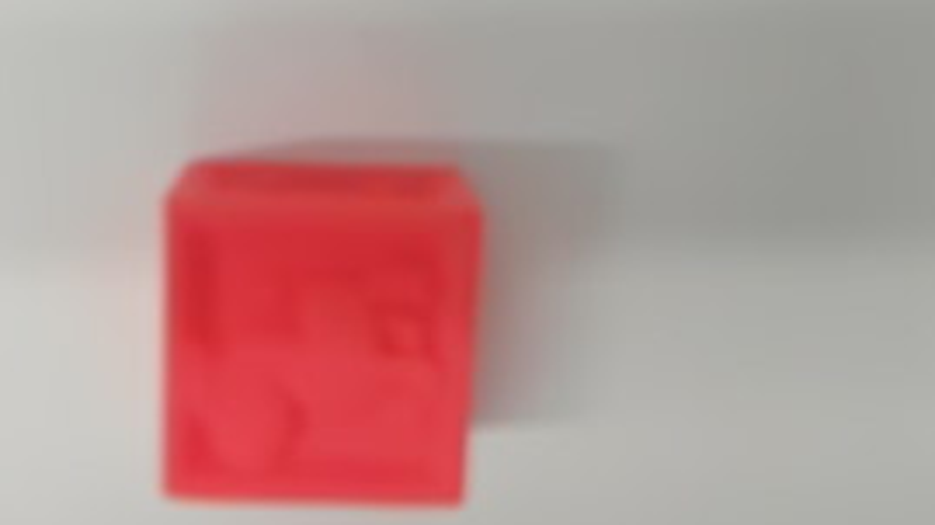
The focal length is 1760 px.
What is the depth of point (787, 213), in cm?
34.4
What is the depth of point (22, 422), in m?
0.359
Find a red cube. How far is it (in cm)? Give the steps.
Pixel: (318, 276)
Edges: (168, 328), (474, 336)
Apparent size = √((474 - 168)² + (336 - 328)²) = 306 px
Real size ≈ 5.2 cm
Depth = focal length × real size / apparent size = 1760 × 5.2 / 306 = 29.9 cm
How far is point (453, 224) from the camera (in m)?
0.296
